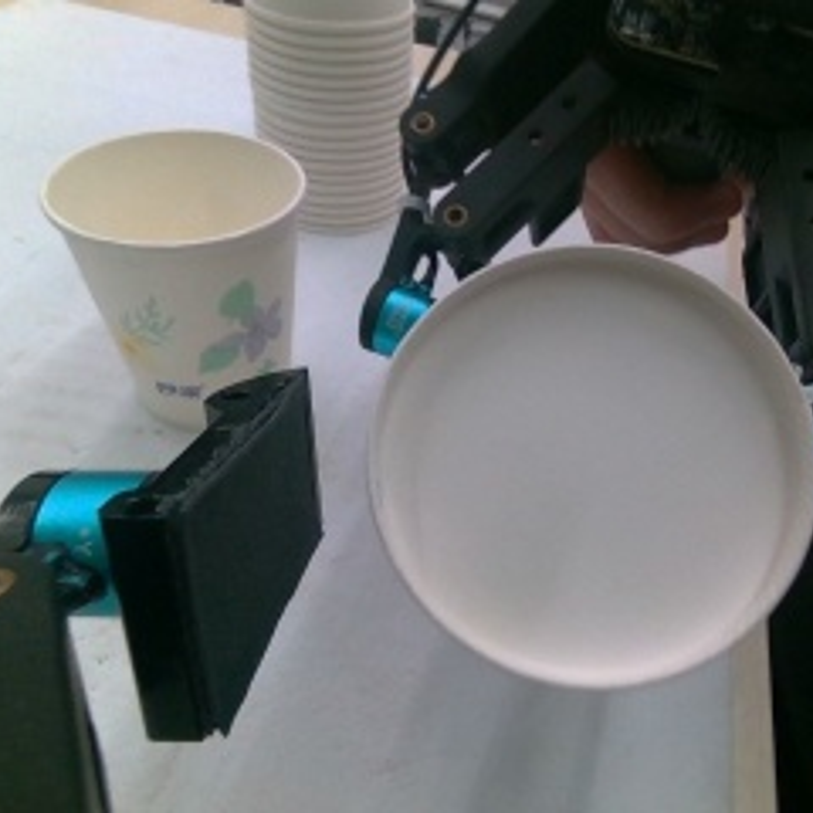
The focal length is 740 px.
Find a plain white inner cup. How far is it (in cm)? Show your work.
Position in the image: (597, 445)
Endpoints: (594, 248), (594, 685)
Size in the image = 685 − 248 = 437 px
Real size ≈ 6.1 cm
Distance from the camera = focal length × real size ÷ size in the image = 740 × 6.1 ÷ 437 = 10.3 cm
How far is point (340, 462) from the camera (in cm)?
25.5
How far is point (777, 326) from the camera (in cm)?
15.4
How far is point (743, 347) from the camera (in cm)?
10.8
